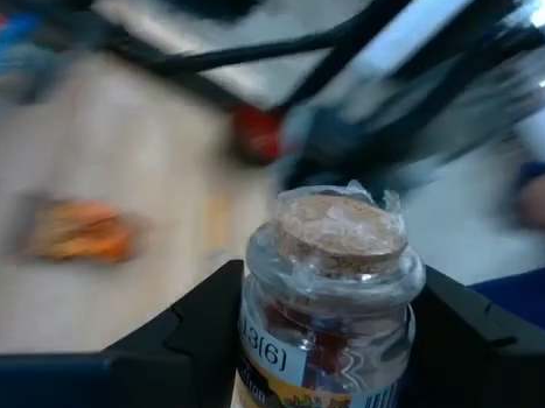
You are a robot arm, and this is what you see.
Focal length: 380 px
For the surface at (176, 34) versus the surface at (357, 25), the deeper object is the surface at (176, 34).
Between the surface at (67, 161) and the surface at (46, 258), the nearer to the camera turns out to be the surface at (46, 258).
Straight-line distance, the surface at (67, 161) to the surface at (368, 307): 442 millimeters.
The camera's distance to the surface at (147, 122) comes out to 538 millimeters.
From the lens, the surface at (224, 211) is about 538 millimeters away.
The photo places the surface at (368, 307) at a depth of 66 millimeters.
